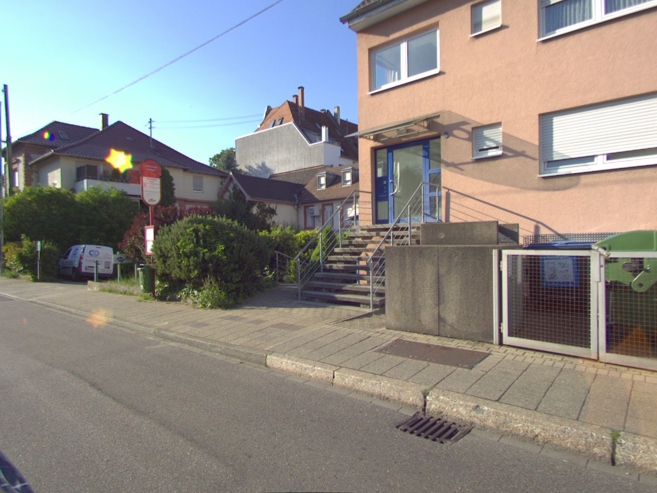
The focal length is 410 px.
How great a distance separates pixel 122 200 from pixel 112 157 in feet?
20.9

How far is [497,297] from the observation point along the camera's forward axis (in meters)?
5.34

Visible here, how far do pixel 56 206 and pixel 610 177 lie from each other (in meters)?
24.6

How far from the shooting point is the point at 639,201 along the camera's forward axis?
7.78 metres

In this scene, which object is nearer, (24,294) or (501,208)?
(501,208)

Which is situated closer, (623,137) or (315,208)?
(623,137)

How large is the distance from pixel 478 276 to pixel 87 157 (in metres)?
28.8

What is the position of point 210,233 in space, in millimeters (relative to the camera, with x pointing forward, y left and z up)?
(9743, 2844, 304)

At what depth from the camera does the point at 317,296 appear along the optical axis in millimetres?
8872

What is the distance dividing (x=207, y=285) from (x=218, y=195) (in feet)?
90.5

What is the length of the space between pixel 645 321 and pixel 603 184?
12.4 ft

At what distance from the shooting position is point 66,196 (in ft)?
73.7

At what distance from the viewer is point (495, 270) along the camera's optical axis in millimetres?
5403

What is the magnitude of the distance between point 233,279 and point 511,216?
6.32 m

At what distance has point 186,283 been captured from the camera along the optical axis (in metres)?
10.1

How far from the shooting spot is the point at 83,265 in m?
19.0

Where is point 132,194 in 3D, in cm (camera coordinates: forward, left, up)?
(2751, 1344, 350)

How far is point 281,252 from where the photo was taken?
15007 millimetres

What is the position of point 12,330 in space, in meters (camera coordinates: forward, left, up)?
(7.51, 5.99, -1.54)

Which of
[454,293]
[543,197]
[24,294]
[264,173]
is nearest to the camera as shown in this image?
[454,293]

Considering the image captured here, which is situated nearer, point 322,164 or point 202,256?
point 202,256

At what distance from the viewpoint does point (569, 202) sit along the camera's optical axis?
8478 millimetres

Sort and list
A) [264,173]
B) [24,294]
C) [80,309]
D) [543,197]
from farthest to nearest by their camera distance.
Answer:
[264,173], [24,294], [80,309], [543,197]
